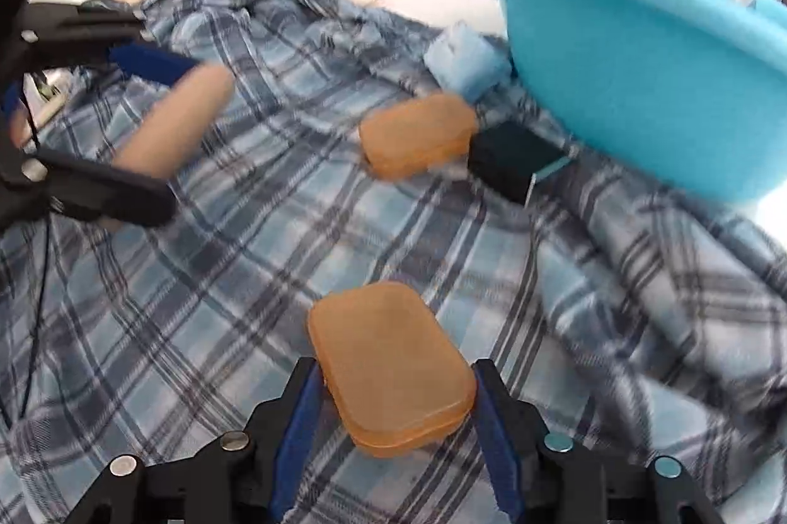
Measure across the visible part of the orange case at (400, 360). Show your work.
True size ≈ 4.0 cm
Edges: (330, 390), (449, 340)
Size in pixels = √((449 − 330)² + (390 − 340)²) = 129 px
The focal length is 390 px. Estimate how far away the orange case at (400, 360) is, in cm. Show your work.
Distance = focal length × true size / size in pixels = 390 × 4.0 / 129 = 12.1 cm
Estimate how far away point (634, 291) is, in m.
0.132
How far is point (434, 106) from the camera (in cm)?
19.9
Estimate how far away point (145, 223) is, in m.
0.106
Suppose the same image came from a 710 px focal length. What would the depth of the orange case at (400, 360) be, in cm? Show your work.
Distance = focal length × true size / size in pixels = 710 × 4.0 / 129 = 22.0 cm
